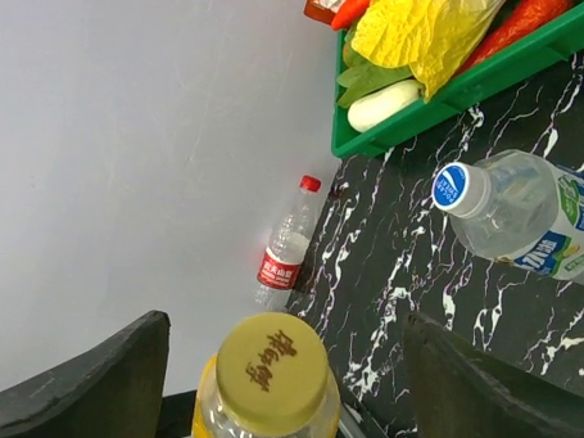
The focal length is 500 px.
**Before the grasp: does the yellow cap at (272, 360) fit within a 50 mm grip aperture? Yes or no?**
yes

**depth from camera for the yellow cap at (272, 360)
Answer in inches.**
Looks like 6.9 in.

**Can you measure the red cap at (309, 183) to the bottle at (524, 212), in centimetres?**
Roughly 52.2 cm in a straight line.

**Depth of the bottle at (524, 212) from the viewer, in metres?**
Close to 0.291 m.

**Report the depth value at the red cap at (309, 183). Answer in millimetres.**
That's 793 mm.

